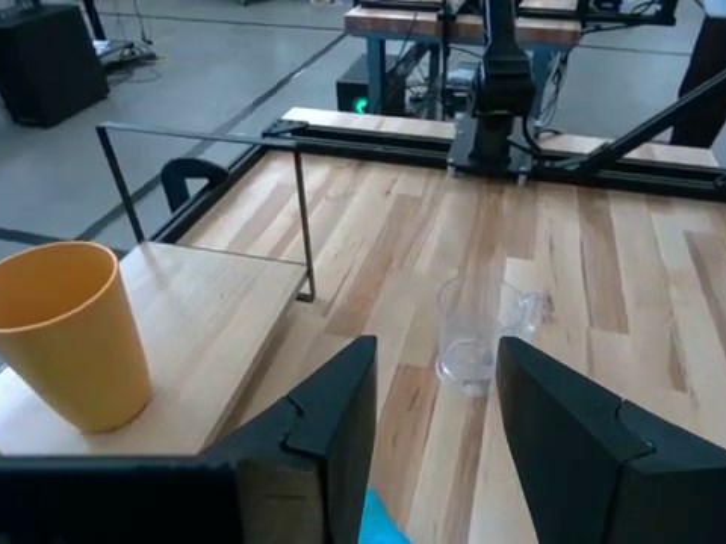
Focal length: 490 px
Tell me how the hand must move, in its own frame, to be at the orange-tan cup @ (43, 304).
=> Left by 25.6 cm, then down by 7.6 cm, then forward by 20.7 cm
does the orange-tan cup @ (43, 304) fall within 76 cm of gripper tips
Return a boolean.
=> True
